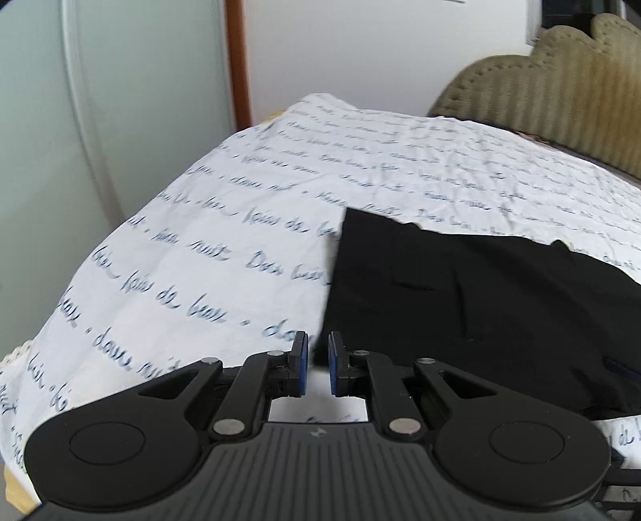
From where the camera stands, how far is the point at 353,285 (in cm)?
24.9

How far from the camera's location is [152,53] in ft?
1.756

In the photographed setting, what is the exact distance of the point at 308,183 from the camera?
0.389 m

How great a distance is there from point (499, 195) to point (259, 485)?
49.3 centimetres

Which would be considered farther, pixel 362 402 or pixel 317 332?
pixel 317 332

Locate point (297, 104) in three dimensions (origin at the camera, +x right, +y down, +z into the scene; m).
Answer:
(-0.045, -0.393, 0.632)

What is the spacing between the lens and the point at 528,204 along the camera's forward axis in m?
0.383

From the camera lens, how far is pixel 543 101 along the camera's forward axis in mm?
767

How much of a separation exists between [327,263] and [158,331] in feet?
0.534

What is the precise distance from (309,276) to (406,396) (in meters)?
0.203

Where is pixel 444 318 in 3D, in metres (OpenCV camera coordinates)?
(0.103, 0.038, 0.226)

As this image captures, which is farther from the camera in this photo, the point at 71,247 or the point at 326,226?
the point at 71,247

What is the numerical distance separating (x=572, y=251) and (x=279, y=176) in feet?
1.399

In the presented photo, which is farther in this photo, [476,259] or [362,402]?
[476,259]

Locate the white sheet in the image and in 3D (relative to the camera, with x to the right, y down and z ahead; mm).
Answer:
(200, 249), at (-117, -22, 289)

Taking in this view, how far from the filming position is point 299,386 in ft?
0.323

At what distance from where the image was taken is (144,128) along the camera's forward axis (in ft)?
1.968

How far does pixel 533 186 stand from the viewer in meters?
0.434

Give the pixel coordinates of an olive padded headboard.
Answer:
(561, 80)
